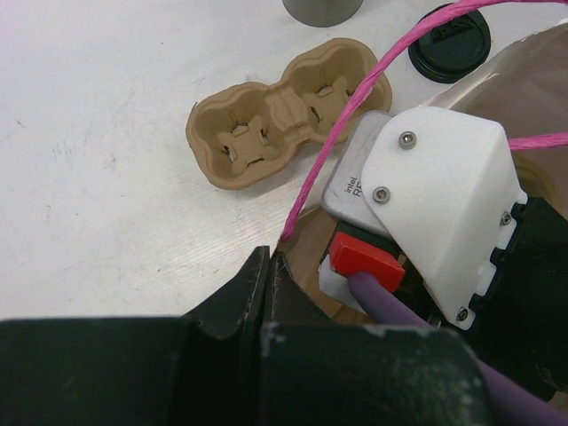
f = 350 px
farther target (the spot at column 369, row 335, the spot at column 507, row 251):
spot at column 507, row 251
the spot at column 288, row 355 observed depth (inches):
1.2
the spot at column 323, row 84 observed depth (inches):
15.5
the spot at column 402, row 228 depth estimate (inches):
3.9
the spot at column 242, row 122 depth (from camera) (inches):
15.6
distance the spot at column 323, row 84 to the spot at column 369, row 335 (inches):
15.6
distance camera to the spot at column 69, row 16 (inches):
17.6
